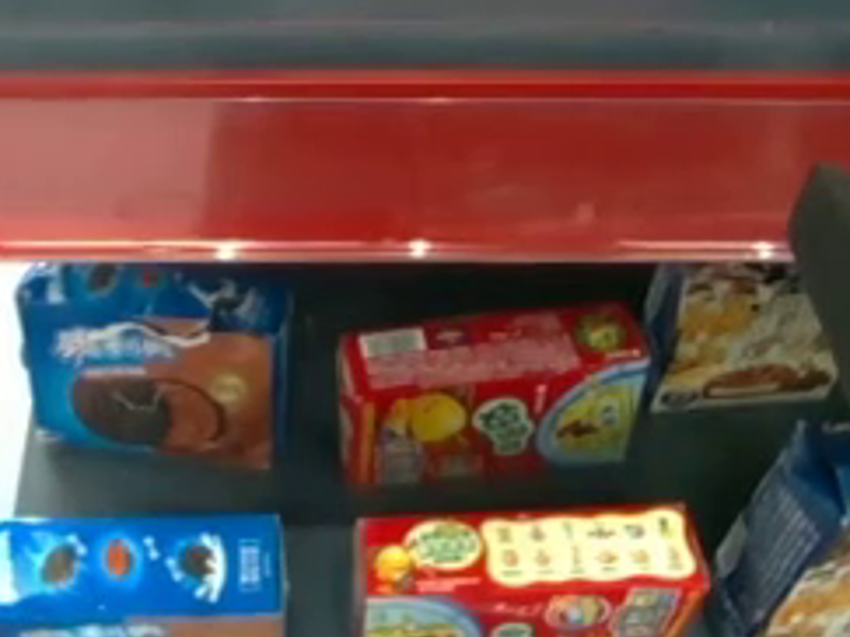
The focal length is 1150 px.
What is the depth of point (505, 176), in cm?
23.2
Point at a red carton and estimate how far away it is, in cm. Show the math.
Position in the image: (491, 393)
Endpoints: (340, 411), (646, 381)
Size in the image = sqrt((646 - 340)^2 + (411 - 381)^2) = 307 px
True size ≈ 15.1 cm
Depth = focal length * true size / size in the image = 1150 * 15.1 / 307 = 56.6 cm
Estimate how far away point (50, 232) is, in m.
0.242
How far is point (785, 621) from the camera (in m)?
0.484
